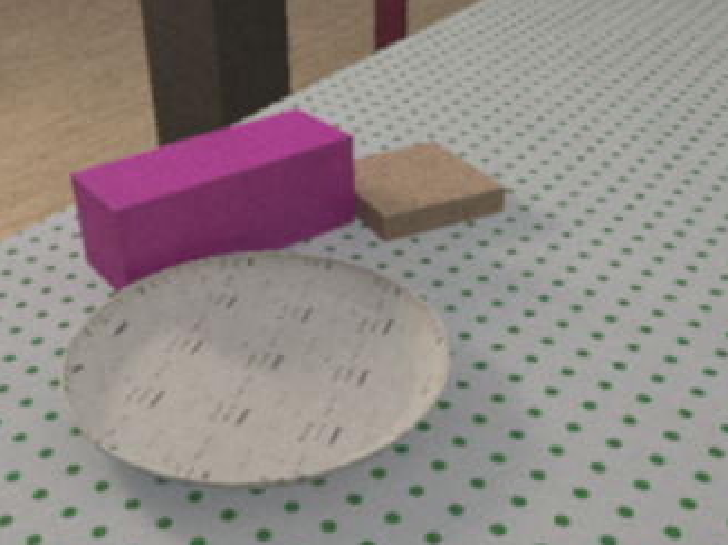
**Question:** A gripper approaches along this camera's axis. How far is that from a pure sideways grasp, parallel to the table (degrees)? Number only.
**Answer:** 31

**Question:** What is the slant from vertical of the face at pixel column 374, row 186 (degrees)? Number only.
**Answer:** 89

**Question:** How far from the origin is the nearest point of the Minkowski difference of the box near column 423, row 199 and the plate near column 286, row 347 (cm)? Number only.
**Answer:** 7

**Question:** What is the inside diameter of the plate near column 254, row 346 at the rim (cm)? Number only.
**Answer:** 22

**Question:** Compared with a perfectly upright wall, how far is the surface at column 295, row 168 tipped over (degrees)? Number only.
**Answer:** 1

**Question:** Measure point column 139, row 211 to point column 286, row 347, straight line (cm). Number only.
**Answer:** 13

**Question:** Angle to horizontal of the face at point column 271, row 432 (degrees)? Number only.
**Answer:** 0

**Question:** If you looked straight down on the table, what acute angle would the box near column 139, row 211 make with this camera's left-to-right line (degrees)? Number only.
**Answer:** 38

